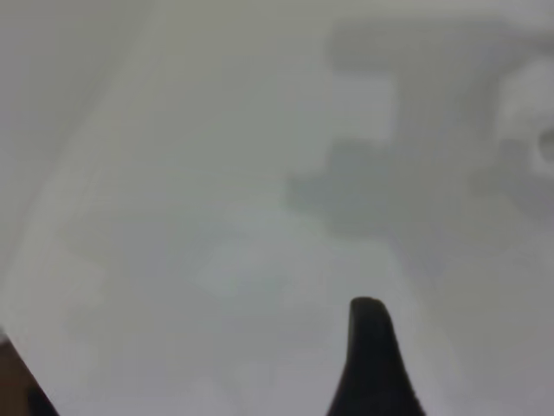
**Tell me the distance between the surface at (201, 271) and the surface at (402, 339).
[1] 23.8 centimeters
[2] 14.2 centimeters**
2

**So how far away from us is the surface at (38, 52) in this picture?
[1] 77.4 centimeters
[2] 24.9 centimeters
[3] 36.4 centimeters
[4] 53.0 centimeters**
3

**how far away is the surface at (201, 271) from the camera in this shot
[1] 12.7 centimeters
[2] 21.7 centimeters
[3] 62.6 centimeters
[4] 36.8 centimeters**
4

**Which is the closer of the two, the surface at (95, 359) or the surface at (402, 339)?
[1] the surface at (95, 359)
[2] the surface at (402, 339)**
2

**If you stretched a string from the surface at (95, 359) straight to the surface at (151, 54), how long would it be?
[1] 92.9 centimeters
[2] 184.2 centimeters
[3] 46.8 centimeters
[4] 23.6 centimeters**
4

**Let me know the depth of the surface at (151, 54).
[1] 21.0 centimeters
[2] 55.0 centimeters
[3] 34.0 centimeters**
3

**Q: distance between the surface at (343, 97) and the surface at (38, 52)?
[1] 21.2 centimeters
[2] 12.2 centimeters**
1

